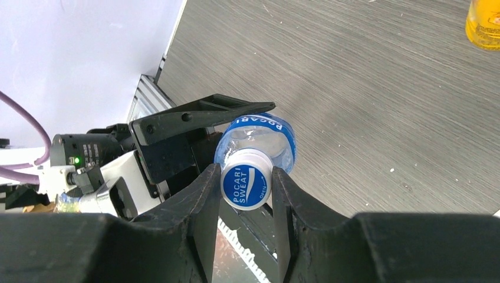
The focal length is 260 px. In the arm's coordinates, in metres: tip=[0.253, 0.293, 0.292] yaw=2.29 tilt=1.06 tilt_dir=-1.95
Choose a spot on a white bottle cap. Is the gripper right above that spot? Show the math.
White bottle cap: at (245, 179)
Where the gripper would land: (290, 165)
Gap right in the picture: about 0.009 m (measured in the arm's xy plane; from this camera angle, the point appears left of the landing spot)
Gap up in the picture: about -0.002 m
Picture right, in the arm's axes = (cos(yaw), sin(yaw)) = (cos(2.29), sin(2.29)) = (-0.659, 0.752)
Picture up, in the arm's axes = (-sin(yaw), cos(yaw)) = (-0.752, -0.659)
Move = gap right * picture right + gap up * picture up = 0.009 * (-0.659, 0.752) + (-0.002) * (-0.752, -0.659) = (-0.004, 0.008) m
Target = tip + move = (0.253, 0.293) + (-0.004, 0.008) = (0.249, 0.301) m
Distance to move = sqrt((-0.004)^2 + 0.008^2) = 0.009 m
Lined up (within 0.02 m)? 0.009 < 0.02, so yes
